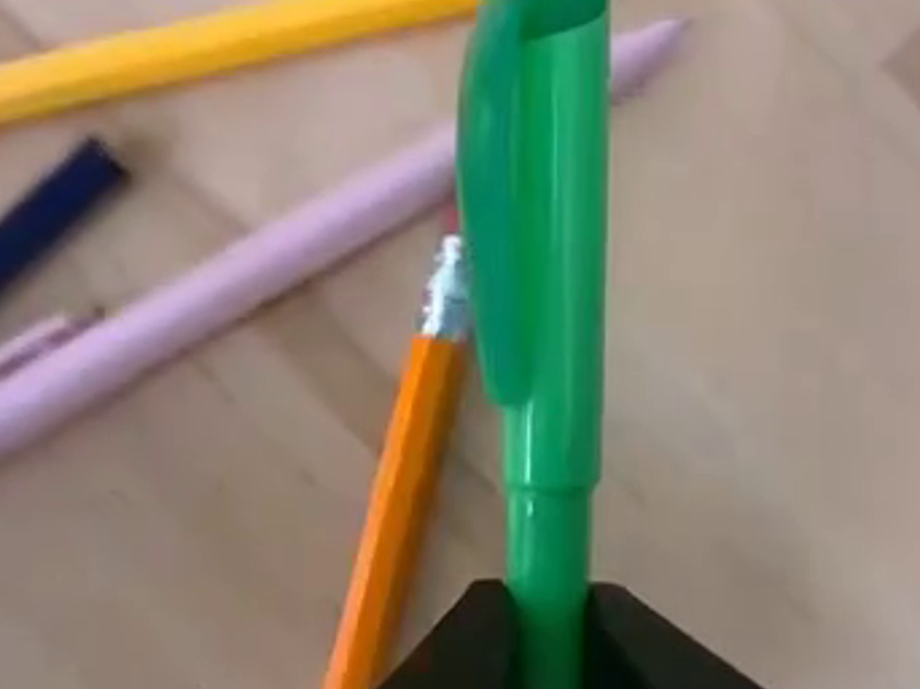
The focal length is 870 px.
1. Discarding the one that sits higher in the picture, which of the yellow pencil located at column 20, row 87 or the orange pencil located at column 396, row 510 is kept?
The orange pencil
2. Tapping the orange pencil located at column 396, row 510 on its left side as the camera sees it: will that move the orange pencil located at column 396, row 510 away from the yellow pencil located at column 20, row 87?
Yes
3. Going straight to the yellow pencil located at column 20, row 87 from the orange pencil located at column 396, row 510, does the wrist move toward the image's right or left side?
Left
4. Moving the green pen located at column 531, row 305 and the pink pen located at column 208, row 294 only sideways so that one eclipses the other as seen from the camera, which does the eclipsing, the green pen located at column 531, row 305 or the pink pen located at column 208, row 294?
The green pen
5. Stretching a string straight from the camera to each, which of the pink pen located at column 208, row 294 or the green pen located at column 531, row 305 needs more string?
The pink pen
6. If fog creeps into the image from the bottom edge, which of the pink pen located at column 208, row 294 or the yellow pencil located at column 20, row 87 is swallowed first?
The pink pen
